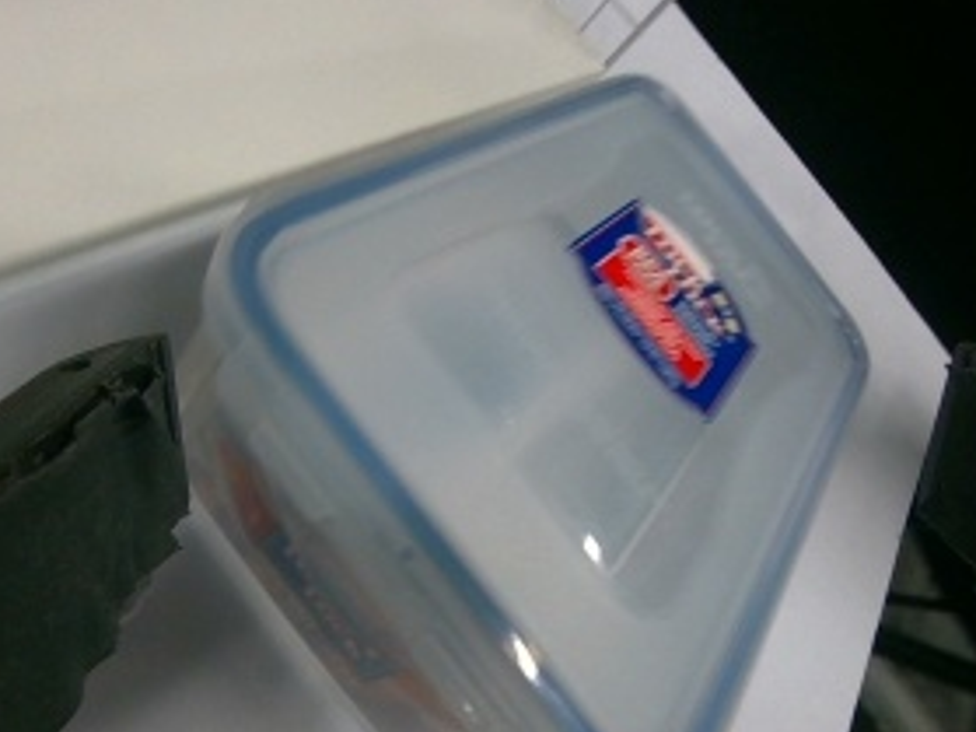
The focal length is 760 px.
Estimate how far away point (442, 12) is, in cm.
30.2
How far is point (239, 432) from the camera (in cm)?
12.7
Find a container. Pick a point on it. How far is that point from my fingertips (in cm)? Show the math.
Where the fingertips would meet: at (547, 390), depth ≈ 11.4 cm
Container: at (512, 408), depth ≈ 14.1 cm
Forward = object depth − fingertip depth = 14.1 − 11.4 = 2.7 cm
Right of the fingertips ≈ -0.4 cm
Down from the fingertips ≈ 0.5 cm
Total distance = √(forward² + right² + down²) = √(2.7² + (-0.4)² + 0.5²) = 2.8 cm
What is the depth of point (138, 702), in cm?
14.3
